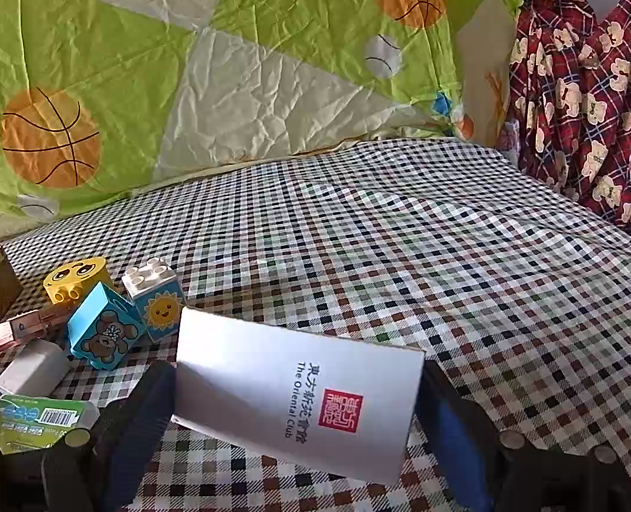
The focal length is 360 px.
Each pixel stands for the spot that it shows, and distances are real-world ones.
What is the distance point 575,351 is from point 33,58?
0.621m

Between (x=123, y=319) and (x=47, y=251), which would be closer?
(x=123, y=319)

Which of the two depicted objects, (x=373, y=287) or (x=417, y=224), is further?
(x=417, y=224)

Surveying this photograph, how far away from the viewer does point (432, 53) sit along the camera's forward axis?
0.469m

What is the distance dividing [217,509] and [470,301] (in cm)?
18.1

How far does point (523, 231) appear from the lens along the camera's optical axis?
27.2cm

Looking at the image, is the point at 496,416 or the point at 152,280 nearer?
the point at 496,416

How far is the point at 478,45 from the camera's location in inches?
20.17

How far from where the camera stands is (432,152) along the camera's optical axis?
0.446 m

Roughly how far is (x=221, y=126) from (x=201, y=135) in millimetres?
29

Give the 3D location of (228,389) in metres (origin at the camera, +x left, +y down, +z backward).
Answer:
(0.026, 0.040, -0.102)

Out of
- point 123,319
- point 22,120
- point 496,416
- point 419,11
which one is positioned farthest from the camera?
point 419,11

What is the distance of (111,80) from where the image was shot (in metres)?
0.371

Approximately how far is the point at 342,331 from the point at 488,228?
0.564 feet

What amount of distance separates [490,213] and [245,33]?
36.6 centimetres

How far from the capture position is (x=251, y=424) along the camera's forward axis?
9.8 centimetres

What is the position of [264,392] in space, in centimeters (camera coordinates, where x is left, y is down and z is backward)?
(1.5, 4.0, -9.9)

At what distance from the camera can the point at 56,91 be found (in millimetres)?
347

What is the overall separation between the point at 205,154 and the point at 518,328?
1.415 ft

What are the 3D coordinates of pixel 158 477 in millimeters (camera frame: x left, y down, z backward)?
(68, 98, -127)

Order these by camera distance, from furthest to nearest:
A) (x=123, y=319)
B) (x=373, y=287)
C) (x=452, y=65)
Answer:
(x=452, y=65) → (x=373, y=287) → (x=123, y=319)

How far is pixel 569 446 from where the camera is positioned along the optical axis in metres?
0.116

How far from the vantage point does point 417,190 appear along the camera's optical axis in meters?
0.375
